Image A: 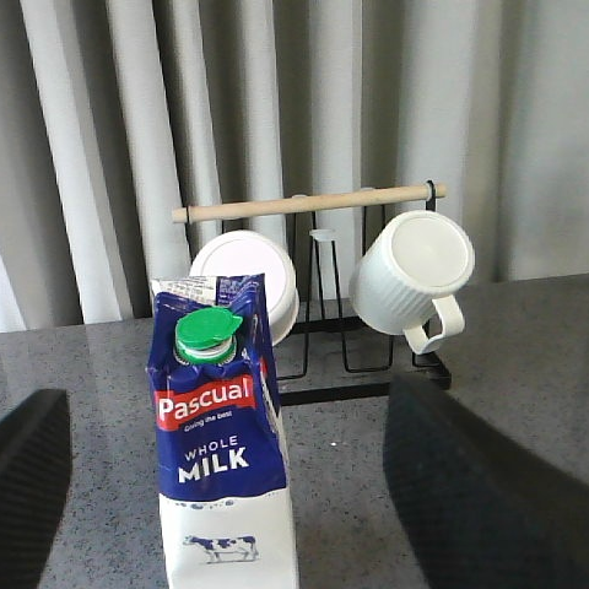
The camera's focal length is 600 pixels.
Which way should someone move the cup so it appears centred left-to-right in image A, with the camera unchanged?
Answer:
left
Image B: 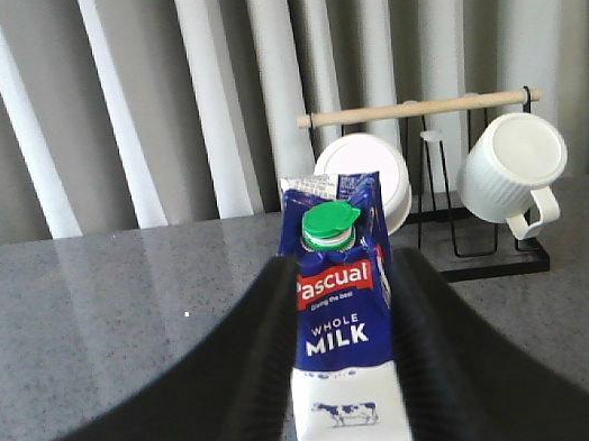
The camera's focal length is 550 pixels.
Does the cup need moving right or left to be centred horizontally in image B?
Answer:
left
